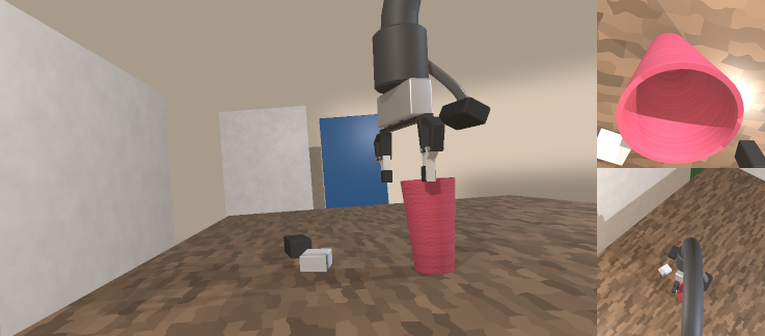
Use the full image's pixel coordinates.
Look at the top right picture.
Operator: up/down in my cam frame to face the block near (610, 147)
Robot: down
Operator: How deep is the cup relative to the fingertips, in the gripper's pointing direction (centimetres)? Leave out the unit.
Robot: 5.0
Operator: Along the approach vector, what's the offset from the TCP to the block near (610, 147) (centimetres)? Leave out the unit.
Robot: 9.4
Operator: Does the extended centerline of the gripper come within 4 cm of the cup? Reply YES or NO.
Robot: YES
